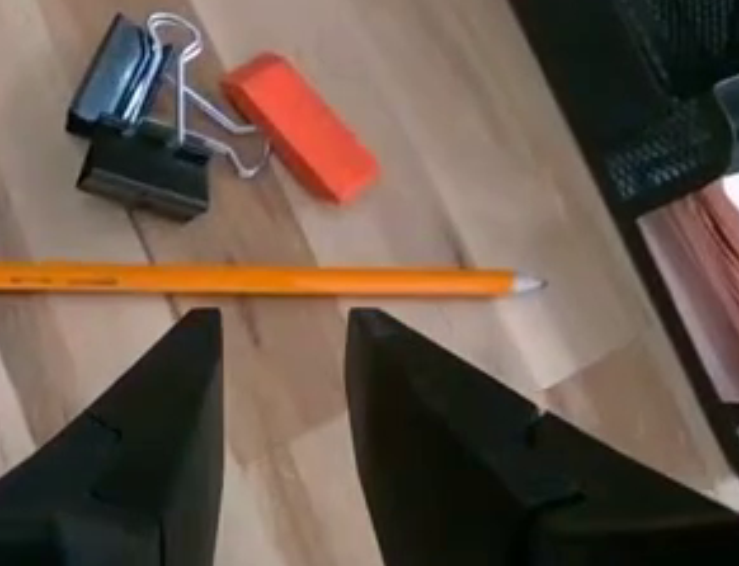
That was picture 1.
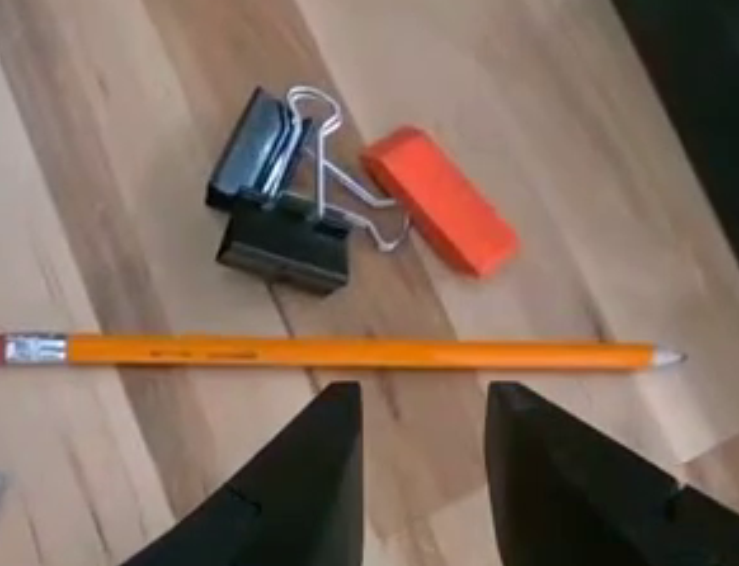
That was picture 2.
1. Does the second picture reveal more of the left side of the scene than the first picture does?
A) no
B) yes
B
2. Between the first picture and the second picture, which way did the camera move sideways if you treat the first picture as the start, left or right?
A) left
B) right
A
